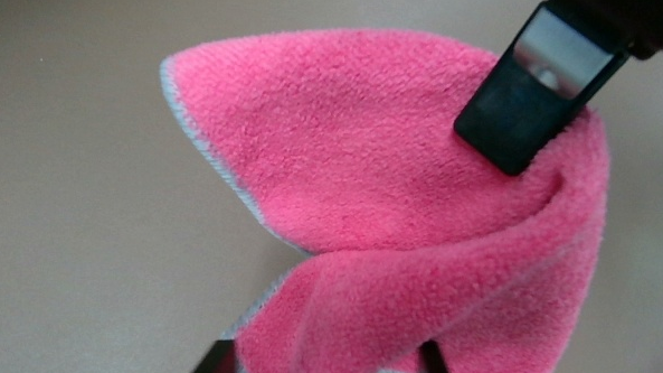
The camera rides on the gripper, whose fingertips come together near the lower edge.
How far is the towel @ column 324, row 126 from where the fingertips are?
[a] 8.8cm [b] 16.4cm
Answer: a
